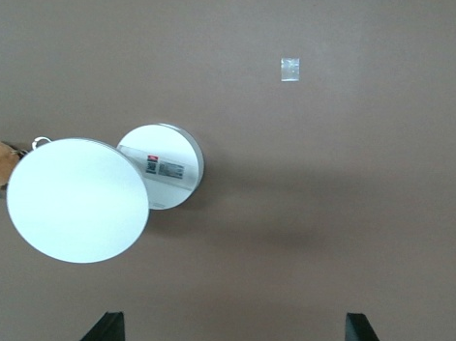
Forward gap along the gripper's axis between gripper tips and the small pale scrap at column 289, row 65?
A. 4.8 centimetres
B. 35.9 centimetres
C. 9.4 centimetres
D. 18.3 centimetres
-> B.
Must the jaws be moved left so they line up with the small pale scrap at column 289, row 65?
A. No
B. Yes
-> A.
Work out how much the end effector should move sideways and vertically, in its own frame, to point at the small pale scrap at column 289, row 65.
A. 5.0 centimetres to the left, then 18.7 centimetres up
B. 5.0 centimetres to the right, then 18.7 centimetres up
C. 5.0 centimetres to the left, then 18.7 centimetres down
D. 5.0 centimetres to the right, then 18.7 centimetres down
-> B.
